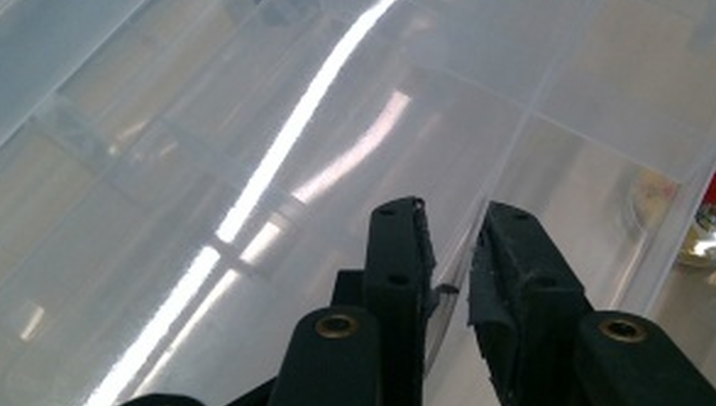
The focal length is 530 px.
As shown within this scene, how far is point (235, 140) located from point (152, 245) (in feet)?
0.256

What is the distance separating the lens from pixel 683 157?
0.933 feet

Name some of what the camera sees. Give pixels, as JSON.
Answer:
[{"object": "clear lid", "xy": [255, 147]}]

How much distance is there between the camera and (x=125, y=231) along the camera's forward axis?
0.322 m

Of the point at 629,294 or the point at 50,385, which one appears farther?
the point at 50,385

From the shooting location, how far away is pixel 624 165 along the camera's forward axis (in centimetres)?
29.2

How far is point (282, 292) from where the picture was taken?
294mm

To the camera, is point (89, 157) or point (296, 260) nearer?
point (296, 260)

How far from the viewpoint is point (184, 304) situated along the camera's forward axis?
0.973 ft

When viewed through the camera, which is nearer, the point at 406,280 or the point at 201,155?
the point at 406,280

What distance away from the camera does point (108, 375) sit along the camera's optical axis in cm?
28.3

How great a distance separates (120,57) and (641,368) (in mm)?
415

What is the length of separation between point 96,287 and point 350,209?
5.83 inches

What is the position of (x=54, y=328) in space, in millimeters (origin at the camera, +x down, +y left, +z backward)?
(69, 164, -300)

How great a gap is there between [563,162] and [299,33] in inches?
7.30

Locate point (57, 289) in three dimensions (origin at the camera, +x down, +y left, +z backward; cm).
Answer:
(4.9, 16.8, -31.1)

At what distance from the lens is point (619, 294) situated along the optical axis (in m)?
0.262

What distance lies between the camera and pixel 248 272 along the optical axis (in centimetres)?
29.9
